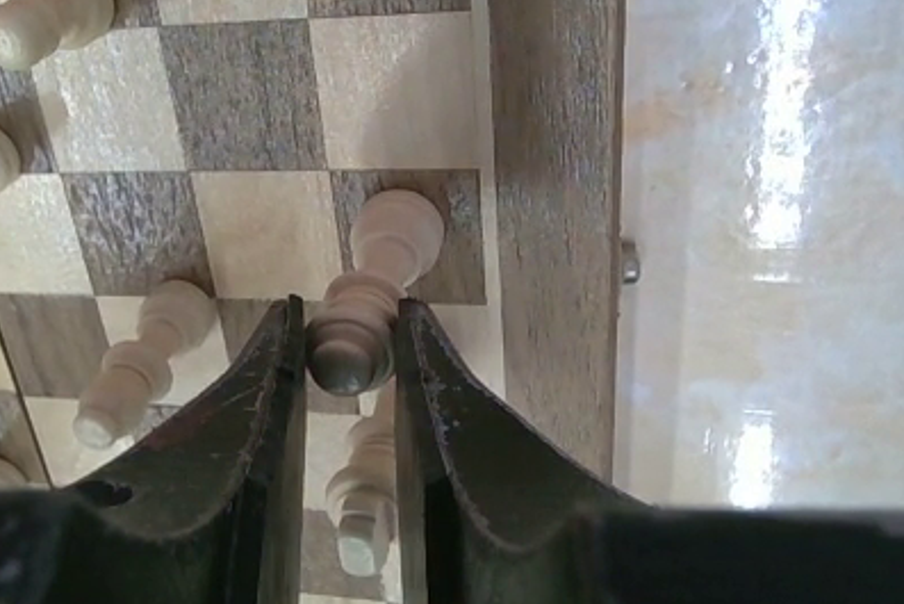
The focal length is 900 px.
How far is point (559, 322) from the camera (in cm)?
18.2
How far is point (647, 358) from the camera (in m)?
0.21
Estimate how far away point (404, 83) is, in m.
0.17
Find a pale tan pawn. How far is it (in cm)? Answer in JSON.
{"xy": [176, 317], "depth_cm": 18.9}
